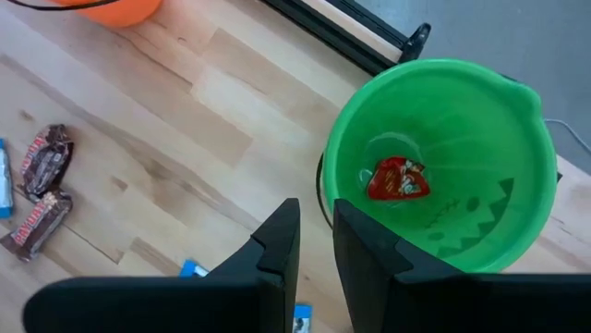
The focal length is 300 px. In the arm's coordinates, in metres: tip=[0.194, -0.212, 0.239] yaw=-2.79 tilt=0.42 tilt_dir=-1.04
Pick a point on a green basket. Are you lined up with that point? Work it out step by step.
Green basket: pixel (480, 121)
Where the gripper would land: (319, 191)
Error right in the picture ≈ 0.137 m
Error up in the picture ≈ 0.064 m
Picture right, in the arm's axes = (cos(yaw), sin(yaw)) = (cos(-2.79), sin(-2.79)) = (-0.939, -0.344)
Picture up, in the arm's axes = (-sin(yaw), cos(yaw)) = (0.344, -0.939)
Move = error right × picture right + error up × picture up = 0.137 × (-0.939, -0.344) + 0.064 × (0.344, -0.939) = (-0.107, -0.107) m
New position = tip + move = (0.194, -0.212) + (-0.107, -0.107) = (0.087, -0.319) m
Length of the move = √((-0.107)² + (-0.107)²) = 0.151 m
Lined up (within 0.02 m)? 0.151 ≥ 0.02, so no
